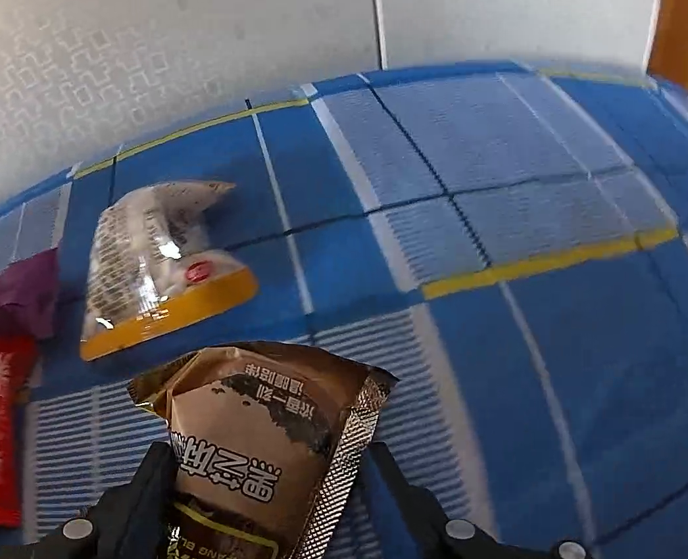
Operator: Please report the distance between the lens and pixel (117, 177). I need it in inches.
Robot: Maybe 8.6in.
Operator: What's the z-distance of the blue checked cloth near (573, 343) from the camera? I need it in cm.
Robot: It's roughly 14.0cm from the lens.
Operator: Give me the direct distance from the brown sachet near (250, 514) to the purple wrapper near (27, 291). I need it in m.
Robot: It's about 0.144m.
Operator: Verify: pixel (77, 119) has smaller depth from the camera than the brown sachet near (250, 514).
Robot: no
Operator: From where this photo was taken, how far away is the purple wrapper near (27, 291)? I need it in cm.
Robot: Depth: 14.3cm.
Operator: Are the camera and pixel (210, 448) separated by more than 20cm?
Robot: no
